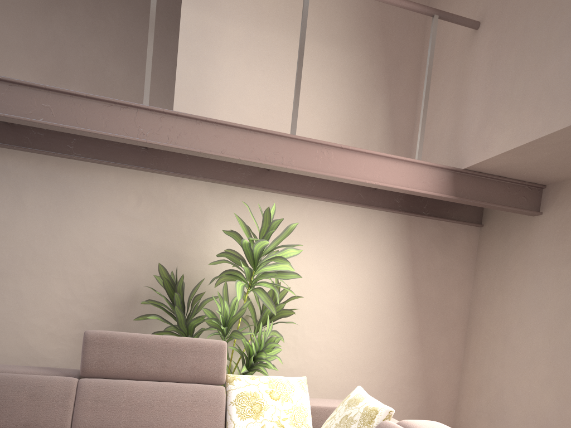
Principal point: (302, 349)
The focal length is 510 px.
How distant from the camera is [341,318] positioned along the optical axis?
161 inches

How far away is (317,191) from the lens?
12.8ft

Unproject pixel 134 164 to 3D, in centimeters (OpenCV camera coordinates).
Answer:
(-118, -129, 353)

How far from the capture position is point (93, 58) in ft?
16.5

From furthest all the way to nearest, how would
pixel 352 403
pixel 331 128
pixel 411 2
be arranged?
pixel 331 128, pixel 411 2, pixel 352 403

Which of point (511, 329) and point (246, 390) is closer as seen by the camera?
point (246, 390)

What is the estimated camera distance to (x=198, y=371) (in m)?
2.89

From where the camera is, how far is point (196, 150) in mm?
2952

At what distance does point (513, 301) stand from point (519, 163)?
1079 millimetres

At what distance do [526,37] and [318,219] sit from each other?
1751 millimetres

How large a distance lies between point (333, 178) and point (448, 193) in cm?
83

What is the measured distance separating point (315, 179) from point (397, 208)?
73 centimetres

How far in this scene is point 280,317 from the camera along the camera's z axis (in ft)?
11.8

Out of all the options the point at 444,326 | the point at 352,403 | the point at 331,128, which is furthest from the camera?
the point at 444,326

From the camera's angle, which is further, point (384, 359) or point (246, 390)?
point (384, 359)

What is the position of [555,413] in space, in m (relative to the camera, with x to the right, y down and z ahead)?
(1.69, 0.43, 3.38)

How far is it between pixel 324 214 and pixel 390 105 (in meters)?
1.08

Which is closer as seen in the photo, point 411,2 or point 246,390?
point 246,390

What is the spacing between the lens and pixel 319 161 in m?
3.18

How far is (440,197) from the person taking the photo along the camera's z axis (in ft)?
11.3

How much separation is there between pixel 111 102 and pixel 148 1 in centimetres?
316

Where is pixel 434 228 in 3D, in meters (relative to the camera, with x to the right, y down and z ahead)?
(1.10, -1.01, 4.22)

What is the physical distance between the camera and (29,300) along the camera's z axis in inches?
136
